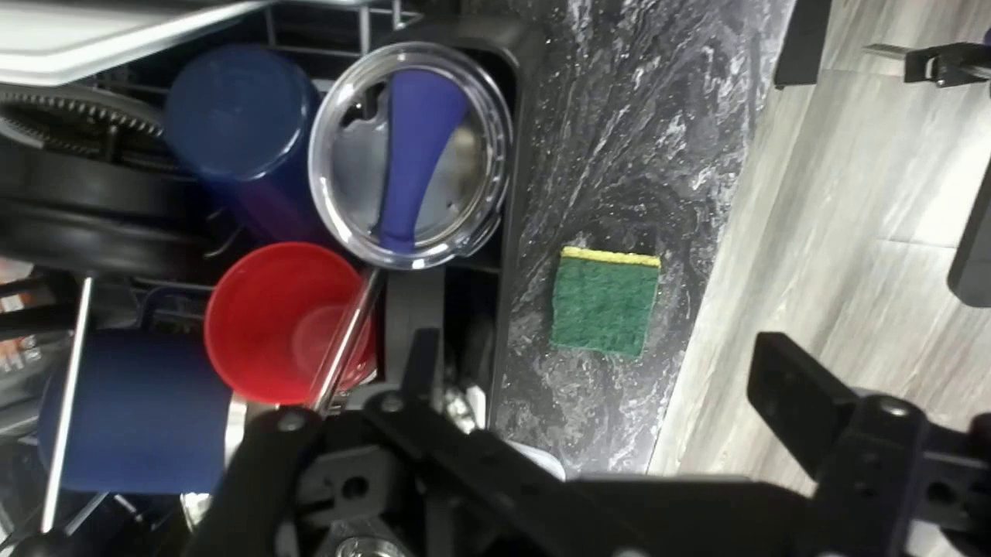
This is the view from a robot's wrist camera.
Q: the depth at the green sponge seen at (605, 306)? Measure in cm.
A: 42
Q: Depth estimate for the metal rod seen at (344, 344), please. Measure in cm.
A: 24
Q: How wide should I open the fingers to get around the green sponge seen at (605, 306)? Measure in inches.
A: 3
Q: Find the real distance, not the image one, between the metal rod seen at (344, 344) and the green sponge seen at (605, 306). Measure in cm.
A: 23
